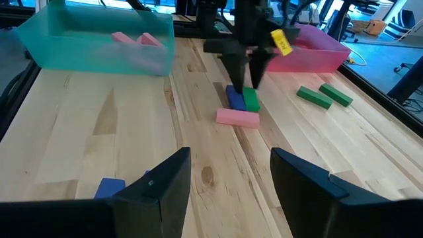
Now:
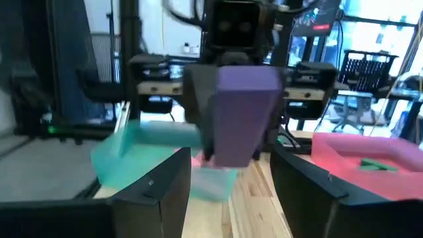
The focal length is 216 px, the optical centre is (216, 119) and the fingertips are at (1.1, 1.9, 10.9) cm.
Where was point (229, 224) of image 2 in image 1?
[170, 91]
